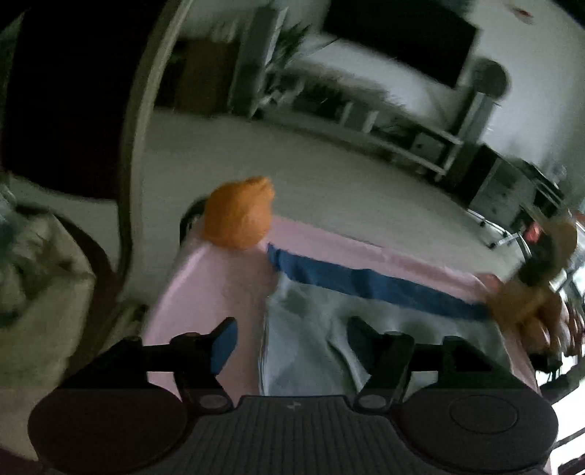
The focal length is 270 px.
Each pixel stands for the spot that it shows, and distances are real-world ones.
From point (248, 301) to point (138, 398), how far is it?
0.274m

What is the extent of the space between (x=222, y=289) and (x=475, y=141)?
7.764 ft

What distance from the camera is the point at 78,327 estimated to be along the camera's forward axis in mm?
187

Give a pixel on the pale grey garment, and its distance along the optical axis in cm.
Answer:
[310,329], 30.9 cm

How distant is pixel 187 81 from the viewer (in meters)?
1.590

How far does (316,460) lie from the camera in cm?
4.0

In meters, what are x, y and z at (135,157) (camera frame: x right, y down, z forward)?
(-0.172, -0.108, 0.240)

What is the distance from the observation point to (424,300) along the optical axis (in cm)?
41.0

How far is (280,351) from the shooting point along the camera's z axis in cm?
28.1

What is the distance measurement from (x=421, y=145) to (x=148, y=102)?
2.200m

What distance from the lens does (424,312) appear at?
0.377 metres

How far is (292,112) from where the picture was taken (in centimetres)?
189.3

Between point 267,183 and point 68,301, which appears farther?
point 267,183

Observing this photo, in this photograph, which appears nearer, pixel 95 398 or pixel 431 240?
pixel 95 398

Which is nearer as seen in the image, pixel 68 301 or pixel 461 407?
pixel 461 407

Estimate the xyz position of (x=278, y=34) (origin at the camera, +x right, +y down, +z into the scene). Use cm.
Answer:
(-12.4, -164.0, 148.2)

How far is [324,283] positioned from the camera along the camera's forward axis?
0.373m

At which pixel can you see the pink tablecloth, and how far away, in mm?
(208, 292), 318 mm

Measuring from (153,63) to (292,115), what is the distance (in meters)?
1.983
